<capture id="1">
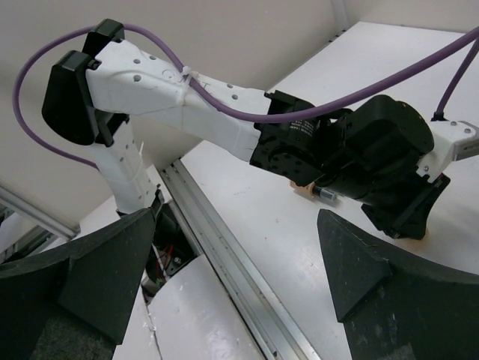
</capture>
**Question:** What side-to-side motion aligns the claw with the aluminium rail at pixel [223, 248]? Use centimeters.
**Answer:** It comes to 3.9 cm to the left.

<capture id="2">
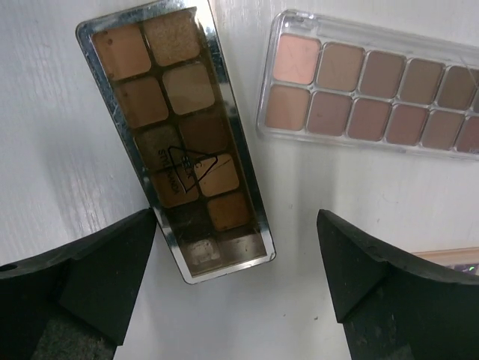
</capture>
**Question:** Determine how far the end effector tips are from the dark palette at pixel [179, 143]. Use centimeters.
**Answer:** 4.5 cm, roughly.

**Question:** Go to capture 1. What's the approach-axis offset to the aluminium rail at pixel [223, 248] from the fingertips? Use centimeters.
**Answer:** Something like 18.5 cm.

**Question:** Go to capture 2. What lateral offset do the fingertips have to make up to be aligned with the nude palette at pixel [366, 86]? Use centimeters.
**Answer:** Probably 6.2 cm to the right.

